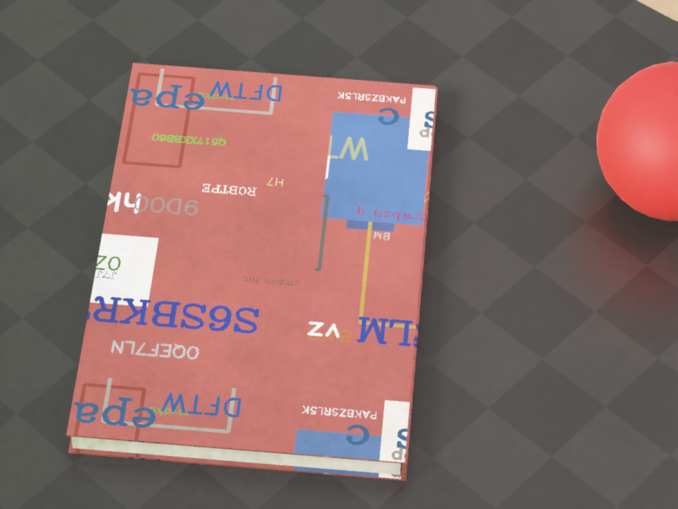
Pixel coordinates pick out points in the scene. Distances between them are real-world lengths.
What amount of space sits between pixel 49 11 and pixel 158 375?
22.3cm

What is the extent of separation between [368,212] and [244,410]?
115mm

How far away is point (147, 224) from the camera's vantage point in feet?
3.635

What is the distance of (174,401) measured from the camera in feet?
3.453

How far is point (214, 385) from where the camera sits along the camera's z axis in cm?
105.8

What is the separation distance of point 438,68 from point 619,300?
0.494 feet

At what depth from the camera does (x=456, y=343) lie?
1089 mm

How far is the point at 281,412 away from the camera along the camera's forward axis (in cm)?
105.0

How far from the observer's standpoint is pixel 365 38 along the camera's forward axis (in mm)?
1193

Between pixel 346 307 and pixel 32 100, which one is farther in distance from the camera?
pixel 32 100

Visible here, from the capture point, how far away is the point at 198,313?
1080mm

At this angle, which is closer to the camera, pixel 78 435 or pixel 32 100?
pixel 78 435

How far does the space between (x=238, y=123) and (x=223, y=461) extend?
170 millimetres

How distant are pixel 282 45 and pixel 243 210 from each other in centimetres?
11.0

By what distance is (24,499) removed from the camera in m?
1.039

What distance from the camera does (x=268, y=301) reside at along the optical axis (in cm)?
108.4

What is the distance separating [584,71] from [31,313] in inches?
11.02

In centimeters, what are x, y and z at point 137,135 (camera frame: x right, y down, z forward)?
(-8.9, -5.2, 113.8)

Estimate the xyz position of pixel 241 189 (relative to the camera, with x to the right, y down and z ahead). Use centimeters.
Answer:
(-4.2, -2.8, 112.1)

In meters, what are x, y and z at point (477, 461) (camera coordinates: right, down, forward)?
(0.056, 0.084, 1.054)
